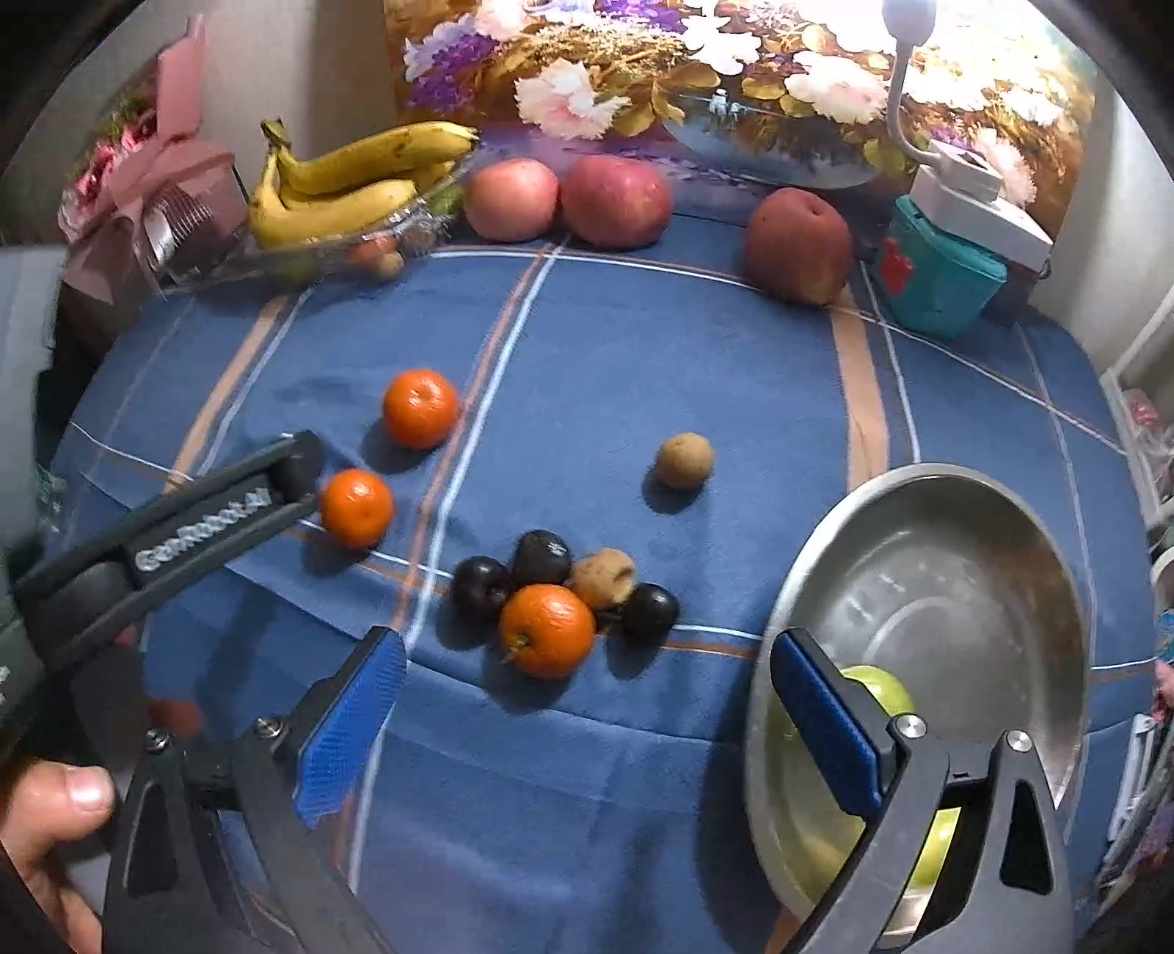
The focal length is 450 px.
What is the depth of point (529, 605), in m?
0.16
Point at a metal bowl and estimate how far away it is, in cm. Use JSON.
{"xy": [931, 577], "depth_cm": 17.8}
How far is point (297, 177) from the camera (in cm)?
23.6
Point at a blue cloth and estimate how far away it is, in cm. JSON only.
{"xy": [523, 816], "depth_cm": 14.9}
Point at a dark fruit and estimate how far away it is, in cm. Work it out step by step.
Pixel: (540, 555)
Edge pixels: (512, 559), (570, 555)
Size in pixels = sqrt((570 - 512)^2 + (559 - 555)^2) = 58 px
Actual size ≈ 2.4 cm
Depth = focal length * actual size / size in pixels = 450 * 2.4 / 58 = 18.6 cm
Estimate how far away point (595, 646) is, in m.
0.18
